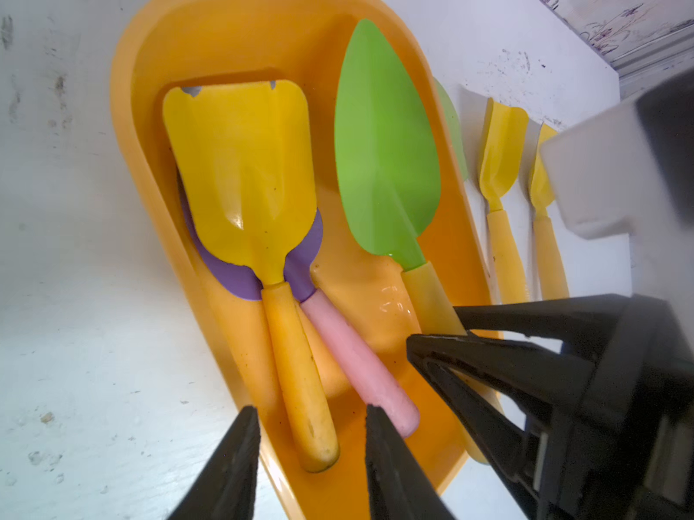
If the yellow shovel seen at [241, 170] were picked up and set down at the green shovel seen at [385, 149], it would have traveled across the image to the right.
The horizontal direction the pink handle seen at [353, 360] must move in the image to reach the yellow shovel seen at [241, 170] is left.
Sliding the green shovel seen at [385, 149] over to the pink handle seen at [353, 360] would move it in the image in this vertical direction: down.
Sliding the yellow shovel seen at [241, 170] over to the pink handle seen at [353, 360] would move it in the image in this vertical direction: down.
